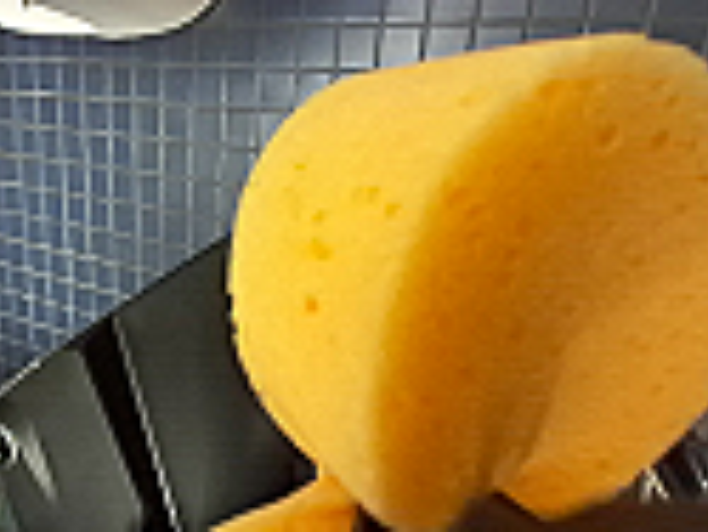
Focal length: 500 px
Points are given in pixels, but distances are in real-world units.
Q: What distance is there between the spot at (116, 82) and the spot at (155, 365)?
A: 46.8 cm
Q: If I drew a straight line from the spot at (150, 410) to the spot at (31, 212), how long would it be?
A: 56.7 cm
Q: Work out how far the spot at (155, 365) is from the camera's viewpoint.
A: 49.2 cm
Q: Depth reading at the spot at (31, 212)?
A: 85.0 cm
Q: Seen from the camera, which is farther off, the spot at (8, 466) or the spot at (116, 82)?
A: the spot at (116, 82)
Q: In this image, which is closer: the spot at (150, 410) or the spot at (195, 25)?
A: the spot at (150, 410)
Q: How far are the spot at (195, 25) and the spot at (252, 87) from each other?
A: 11.9 cm
Q: The spot at (252, 87) — depth?
A: 64.4 cm
